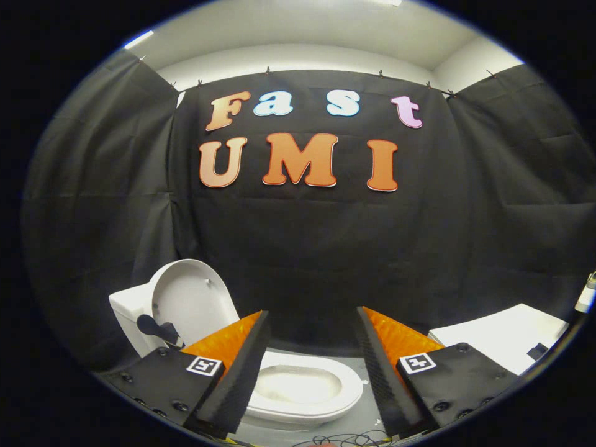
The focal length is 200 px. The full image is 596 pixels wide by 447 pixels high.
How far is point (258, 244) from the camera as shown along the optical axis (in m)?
1.142

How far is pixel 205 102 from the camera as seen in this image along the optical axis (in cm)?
117.5

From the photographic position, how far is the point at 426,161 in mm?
966

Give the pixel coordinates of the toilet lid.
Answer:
(190, 301)

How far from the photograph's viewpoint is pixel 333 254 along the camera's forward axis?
1075 millimetres

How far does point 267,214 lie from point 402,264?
2.699 ft

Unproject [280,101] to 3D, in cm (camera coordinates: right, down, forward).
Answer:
(-12.9, -90.5, 109.0)

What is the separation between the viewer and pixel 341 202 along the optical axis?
3.462ft

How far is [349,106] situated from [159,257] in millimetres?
1567

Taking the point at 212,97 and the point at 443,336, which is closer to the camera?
the point at 443,336

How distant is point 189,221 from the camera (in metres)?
1.217

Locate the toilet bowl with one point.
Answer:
(298, 390)

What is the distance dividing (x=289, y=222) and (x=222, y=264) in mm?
537

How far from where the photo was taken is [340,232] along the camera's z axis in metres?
1.064

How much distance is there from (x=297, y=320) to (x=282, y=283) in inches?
12.03

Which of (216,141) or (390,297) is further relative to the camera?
(216,141)

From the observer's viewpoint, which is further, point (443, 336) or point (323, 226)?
point (323, 226)

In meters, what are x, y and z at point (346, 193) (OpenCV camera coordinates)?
(0.253, -0.185, 1.049)

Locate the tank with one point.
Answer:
(128, 313)

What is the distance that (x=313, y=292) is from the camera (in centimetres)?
110.2
